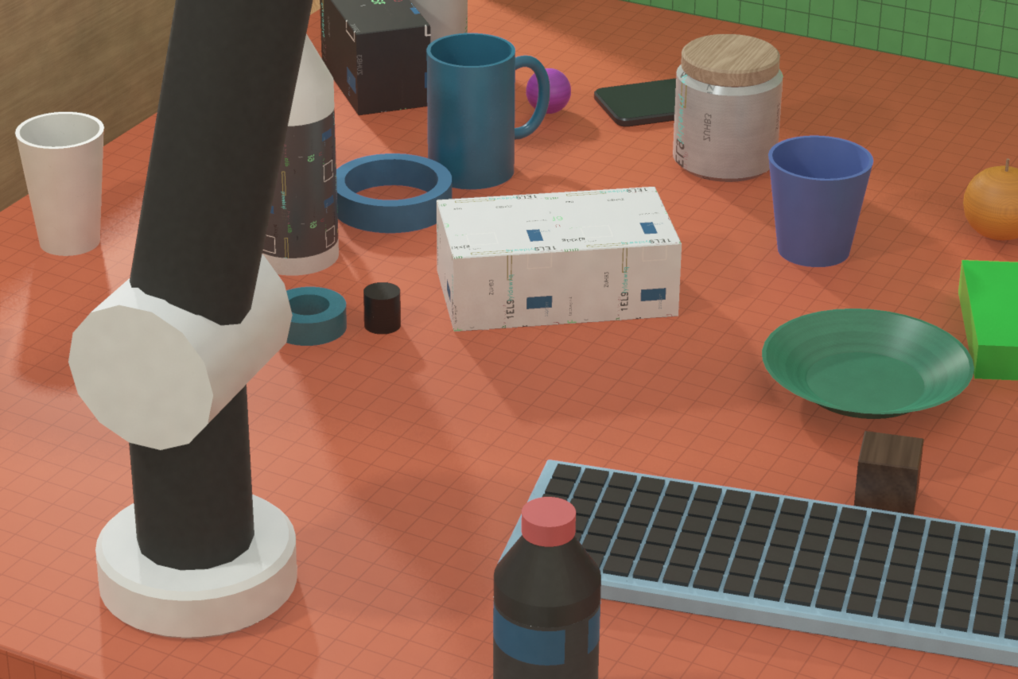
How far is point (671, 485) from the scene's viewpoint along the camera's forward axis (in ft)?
5.257

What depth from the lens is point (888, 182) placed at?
203.9cm

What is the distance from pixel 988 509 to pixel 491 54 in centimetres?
63.8

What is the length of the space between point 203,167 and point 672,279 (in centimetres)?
56.4

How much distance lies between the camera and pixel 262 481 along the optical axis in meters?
1.634

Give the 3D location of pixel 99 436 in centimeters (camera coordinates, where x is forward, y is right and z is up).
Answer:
(168.1, -28.2, -6.7)

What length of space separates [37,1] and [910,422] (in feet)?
3.115

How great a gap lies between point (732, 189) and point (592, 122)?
17.3 cm

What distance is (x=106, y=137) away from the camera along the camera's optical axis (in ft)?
7.785

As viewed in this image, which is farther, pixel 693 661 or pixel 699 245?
pixel 699 245

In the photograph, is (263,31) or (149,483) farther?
(149,483)

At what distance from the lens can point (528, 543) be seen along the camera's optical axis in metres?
1.353

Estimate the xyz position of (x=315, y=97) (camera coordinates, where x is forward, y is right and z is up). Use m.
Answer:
(1.823, -0.144, 0.181)

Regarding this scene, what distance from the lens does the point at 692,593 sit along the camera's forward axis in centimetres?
150.2

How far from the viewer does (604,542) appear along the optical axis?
154.4cm

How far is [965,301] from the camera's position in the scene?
182.4 cm

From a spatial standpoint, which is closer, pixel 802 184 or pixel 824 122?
pixel 802 184
